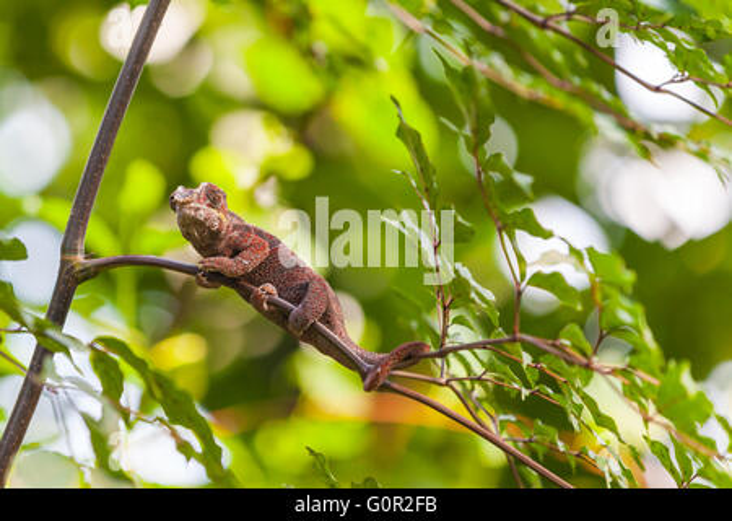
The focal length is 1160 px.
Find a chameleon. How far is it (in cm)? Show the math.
Position in the image: (275, 280)
Edge pixels: (171, 196), (389, 372)
Size in the image = sqrt((389 - 171)^2 + (372 - 196)^2) = 280 px
True size: about 10.2 cm
Distance = focal length * true size / size in the image = 1160 * 10.2 / 280 = 42.3 cm
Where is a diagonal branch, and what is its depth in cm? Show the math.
Position in the image: (270, 300)
Edge pixels: (80, 261), (568, 485)
Size in the image = sqrt((568 - 80)^2 + (485 - 261)^2) = 537 px
True size: about 16.3 cm
Distance = focal length * true size / size in the image = 1160 * 16.3 / 537 = 35.2 cm
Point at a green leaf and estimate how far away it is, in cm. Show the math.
Position in the image: (174, 411)
Edge pixels: (113, 337), (233, 482)
Size in the image = sqrt((233 - 113)^2 + (482 - 337)^2) = 188 px
True size: about 5.7 cm
Distance = focal length * true size / size in the image = 1160 * 5.7 / 188 = 35.2 cm
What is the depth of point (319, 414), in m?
0.629
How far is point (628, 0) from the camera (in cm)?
37.8
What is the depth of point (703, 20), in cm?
37.4
